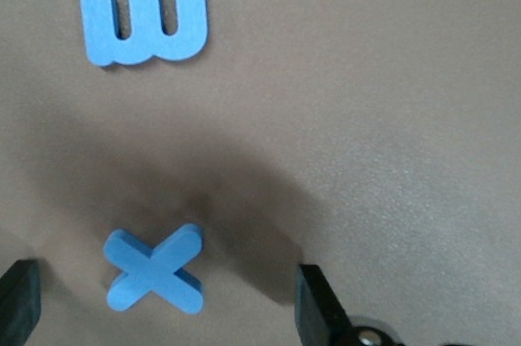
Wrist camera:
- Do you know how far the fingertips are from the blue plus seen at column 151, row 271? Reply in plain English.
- The blue plus seen at column 151, row 271 lies roughly 28 mm from the fingertips.
